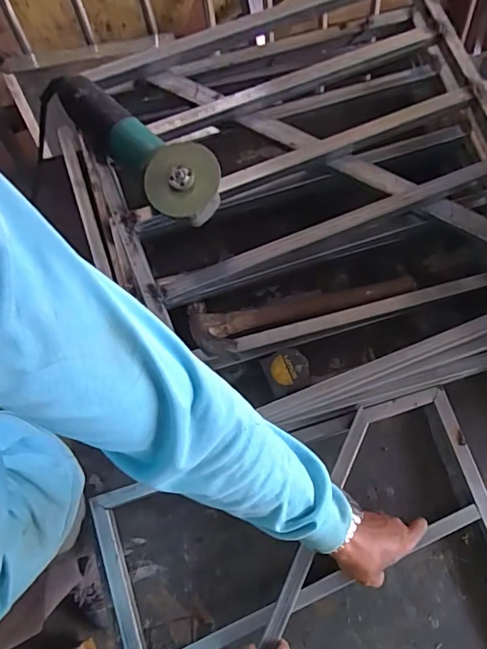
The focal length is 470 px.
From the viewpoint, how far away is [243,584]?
1.848ft

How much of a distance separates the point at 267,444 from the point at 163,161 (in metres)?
0.35

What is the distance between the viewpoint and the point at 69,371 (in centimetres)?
26.0

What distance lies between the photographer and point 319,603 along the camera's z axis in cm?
54.1

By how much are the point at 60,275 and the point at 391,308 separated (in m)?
0.50

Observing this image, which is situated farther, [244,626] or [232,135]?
[232,135]

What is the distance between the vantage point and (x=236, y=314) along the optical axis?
665 mm

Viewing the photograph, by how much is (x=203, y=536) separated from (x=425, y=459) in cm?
32.6

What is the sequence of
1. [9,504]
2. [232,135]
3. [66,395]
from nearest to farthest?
[66,395] < [9,504] < [232,135]

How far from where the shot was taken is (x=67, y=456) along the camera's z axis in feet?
1.86

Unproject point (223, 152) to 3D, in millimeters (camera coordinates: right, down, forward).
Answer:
(-23, -247, 784)

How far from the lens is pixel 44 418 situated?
269 millimetres

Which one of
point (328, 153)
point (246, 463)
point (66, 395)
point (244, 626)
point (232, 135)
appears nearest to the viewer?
point (66, 395)

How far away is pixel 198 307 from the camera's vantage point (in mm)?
691

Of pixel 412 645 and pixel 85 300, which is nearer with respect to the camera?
pixel 85 300

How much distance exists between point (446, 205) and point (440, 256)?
90mm

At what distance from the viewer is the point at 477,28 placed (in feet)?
4.10

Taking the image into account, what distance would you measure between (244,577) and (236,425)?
0.33 metres

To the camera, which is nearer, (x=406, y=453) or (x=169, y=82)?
(x=406, y=453)

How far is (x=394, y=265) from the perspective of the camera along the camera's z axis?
2.380ft

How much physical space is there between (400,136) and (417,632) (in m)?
0.68

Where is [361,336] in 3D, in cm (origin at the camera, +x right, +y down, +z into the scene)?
(17.4, 2.4, 67.6)

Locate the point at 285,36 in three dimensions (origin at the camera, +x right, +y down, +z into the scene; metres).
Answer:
(0.070, -0.411, 0.791)
